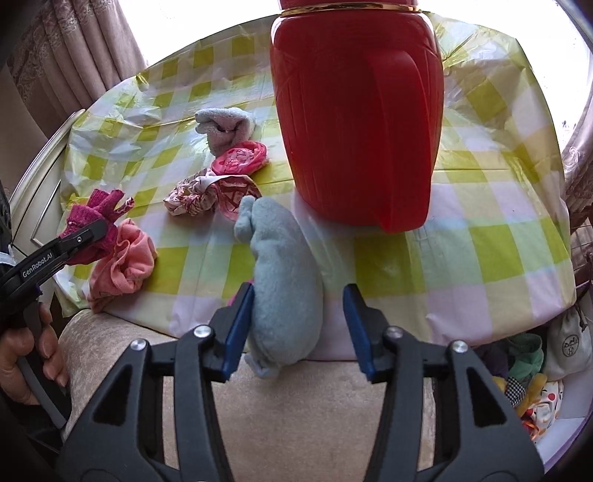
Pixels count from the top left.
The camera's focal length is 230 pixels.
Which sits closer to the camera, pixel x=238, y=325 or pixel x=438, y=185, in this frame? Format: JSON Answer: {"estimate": "pixel x=238, y=325"}
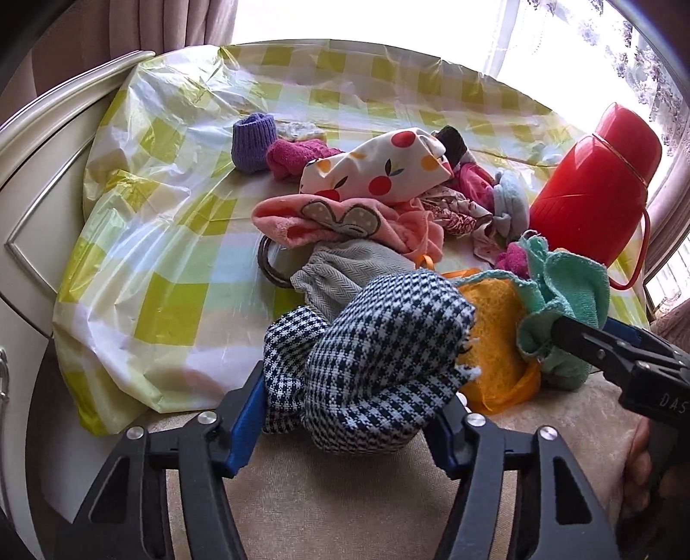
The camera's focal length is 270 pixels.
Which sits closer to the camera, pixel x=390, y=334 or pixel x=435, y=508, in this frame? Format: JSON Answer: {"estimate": "pixel x=390, y=334"}
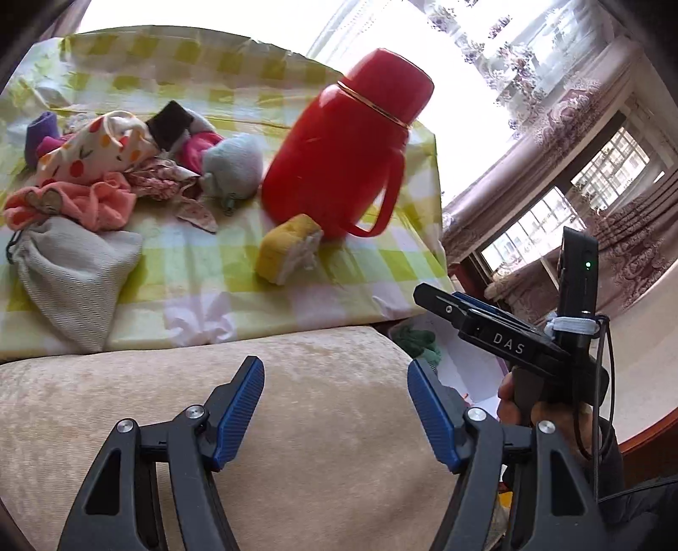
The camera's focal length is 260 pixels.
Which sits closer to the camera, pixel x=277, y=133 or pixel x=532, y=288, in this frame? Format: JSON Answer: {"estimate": "pixel x=277, y=133"}
